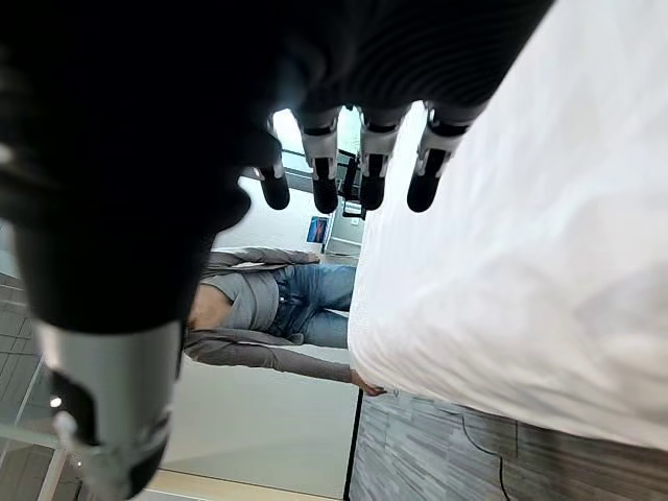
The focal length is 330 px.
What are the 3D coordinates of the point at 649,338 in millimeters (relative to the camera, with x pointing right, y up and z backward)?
(169, -36, -167)

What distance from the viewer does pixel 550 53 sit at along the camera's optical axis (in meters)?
0.267

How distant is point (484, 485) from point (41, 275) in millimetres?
1320

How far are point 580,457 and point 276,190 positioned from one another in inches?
37.91

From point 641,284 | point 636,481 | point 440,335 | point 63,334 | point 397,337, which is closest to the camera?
point 63,334

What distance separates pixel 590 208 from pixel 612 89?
0.074 metres

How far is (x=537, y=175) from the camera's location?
0.261m

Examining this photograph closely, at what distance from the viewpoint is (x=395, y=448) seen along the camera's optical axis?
179.4 centimetres

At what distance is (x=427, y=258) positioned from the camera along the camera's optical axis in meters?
0.462

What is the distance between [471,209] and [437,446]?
1.322 metres

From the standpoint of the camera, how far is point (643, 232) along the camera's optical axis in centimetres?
16.9

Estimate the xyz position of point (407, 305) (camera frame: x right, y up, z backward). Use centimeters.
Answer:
(13.5, -5.9, -50.5)

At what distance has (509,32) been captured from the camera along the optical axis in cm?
6.9

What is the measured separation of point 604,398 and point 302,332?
101.6 centimetres

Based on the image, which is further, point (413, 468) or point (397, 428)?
point (397, 428)

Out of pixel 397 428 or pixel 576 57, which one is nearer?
pixel 576 57

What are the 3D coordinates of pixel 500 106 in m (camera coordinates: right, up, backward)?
(0.183, 0.163, -0.335)

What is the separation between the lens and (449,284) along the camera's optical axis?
38.3cm

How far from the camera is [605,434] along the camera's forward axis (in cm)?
25.6

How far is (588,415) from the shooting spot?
245 mm

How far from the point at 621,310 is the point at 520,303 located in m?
0.081

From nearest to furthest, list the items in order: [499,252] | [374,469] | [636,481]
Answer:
[499,252], [636,481], [374,469]

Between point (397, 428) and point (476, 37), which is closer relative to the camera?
point (476, 37)
